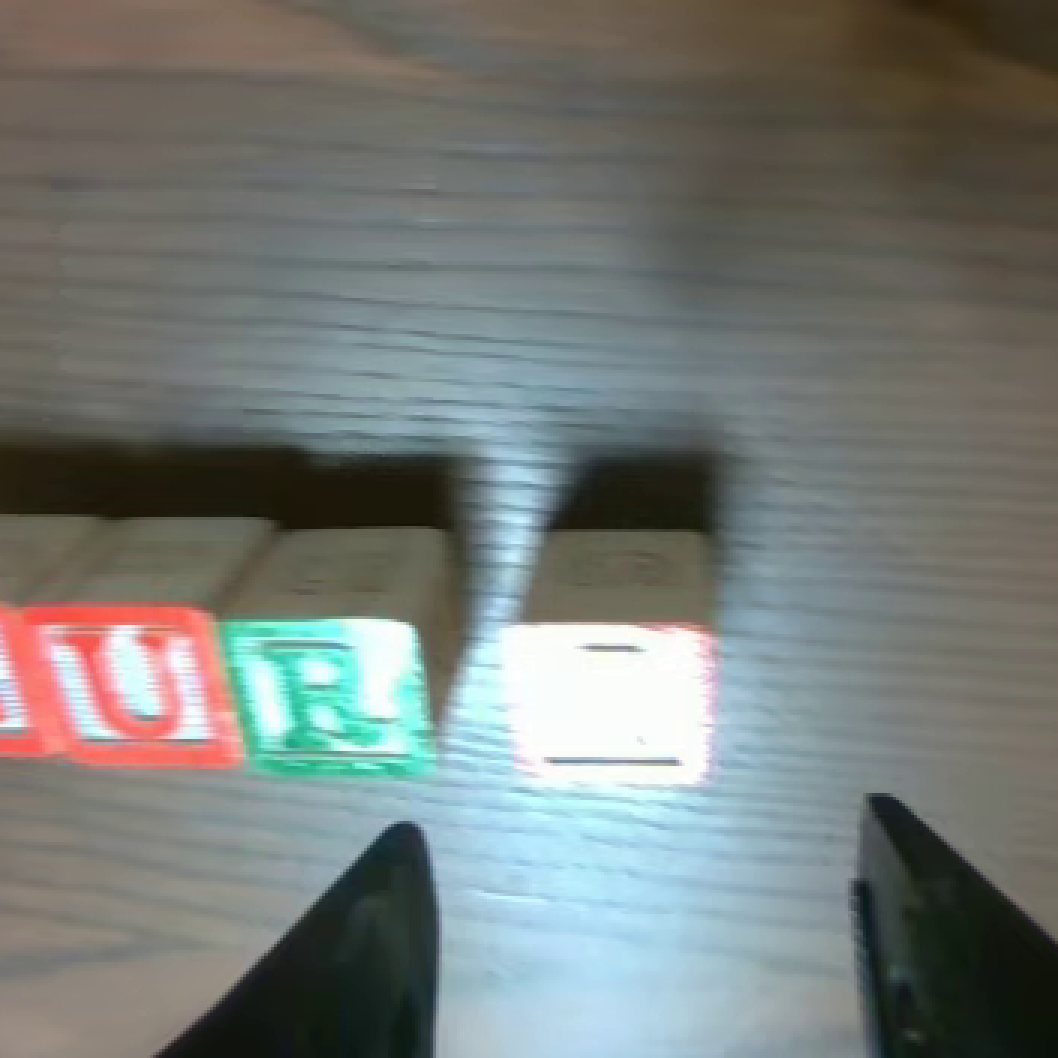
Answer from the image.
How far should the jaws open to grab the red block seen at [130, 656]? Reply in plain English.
Side to side, the width of the red block seen at [130, 656] is about 2.8 centimeters.

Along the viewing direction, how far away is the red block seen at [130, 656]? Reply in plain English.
From the lens, the red block seen at [130, 656] is about 14.6 centimeters away.

